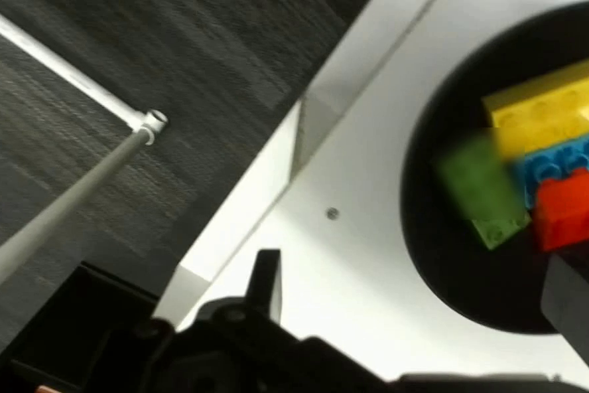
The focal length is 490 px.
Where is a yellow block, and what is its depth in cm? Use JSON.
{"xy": [558, 109], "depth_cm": 24.9}
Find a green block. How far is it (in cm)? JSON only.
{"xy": [495, 229], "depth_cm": 28.7}
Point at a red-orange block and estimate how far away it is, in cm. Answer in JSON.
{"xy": [574, 209], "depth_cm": 25.6}
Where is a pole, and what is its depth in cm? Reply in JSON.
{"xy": [48, 213], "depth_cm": 74.1}
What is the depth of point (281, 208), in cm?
31.8
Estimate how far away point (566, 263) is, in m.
0.147
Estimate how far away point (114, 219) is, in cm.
124.5
